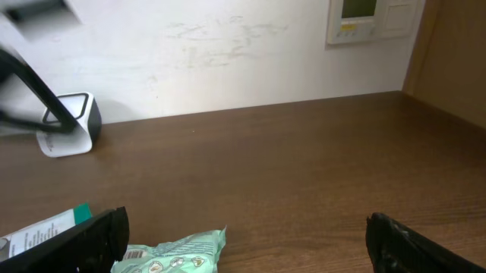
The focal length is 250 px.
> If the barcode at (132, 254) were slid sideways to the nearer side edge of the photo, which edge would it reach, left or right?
left
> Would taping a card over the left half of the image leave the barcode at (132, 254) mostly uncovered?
no
